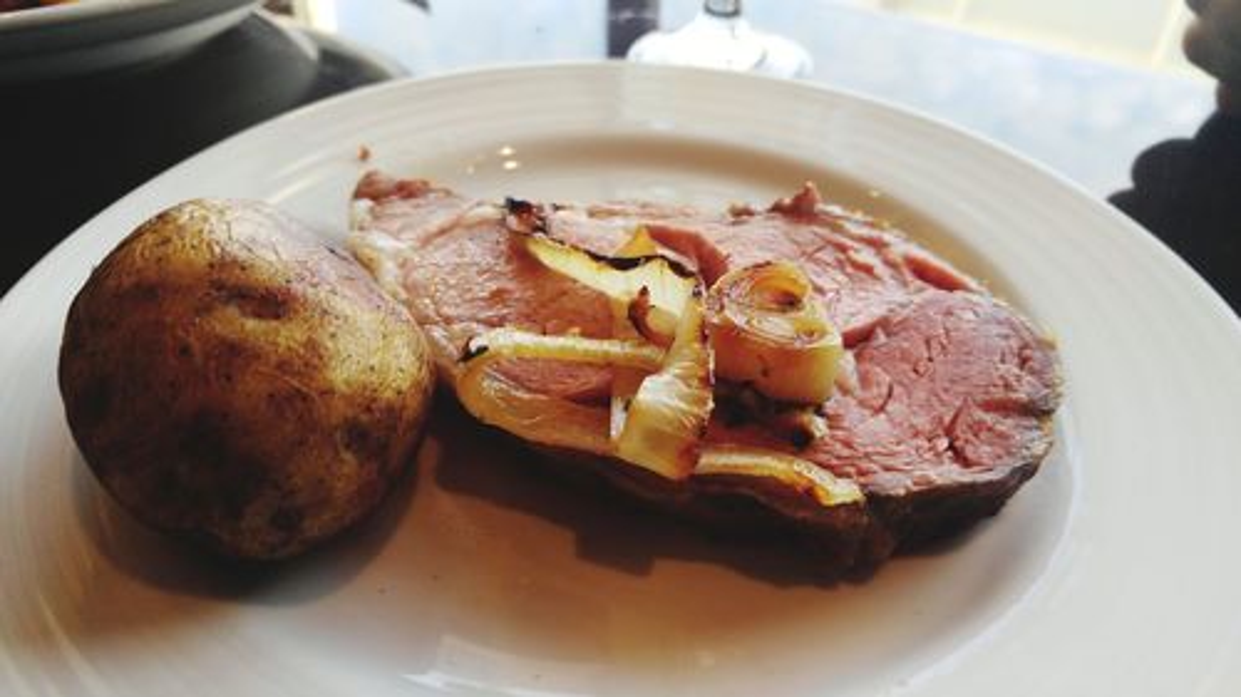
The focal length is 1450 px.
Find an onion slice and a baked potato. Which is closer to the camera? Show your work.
Onion slice: at (534, 405), depth ≈ 32.3 cm
Baked potato: at (244, 380), depth ≈ 28.6 cm
Depths: 28.6 < 32.3
Answer: baked potato
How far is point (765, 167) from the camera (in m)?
0.43
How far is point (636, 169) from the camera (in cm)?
43.8
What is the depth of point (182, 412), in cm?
28.5
